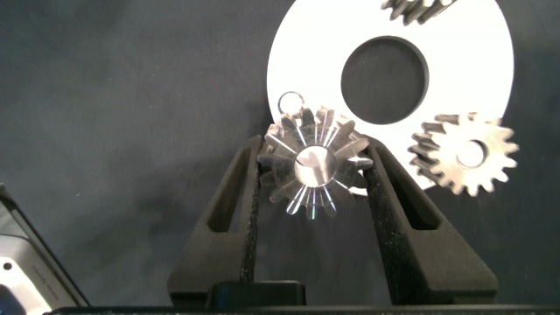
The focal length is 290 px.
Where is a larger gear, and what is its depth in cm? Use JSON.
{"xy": [316, 158], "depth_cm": 10.0}
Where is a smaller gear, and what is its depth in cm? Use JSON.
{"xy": [464, 148], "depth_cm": 14.1}
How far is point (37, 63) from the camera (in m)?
0.195
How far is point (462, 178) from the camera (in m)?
0.142
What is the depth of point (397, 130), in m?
0.166
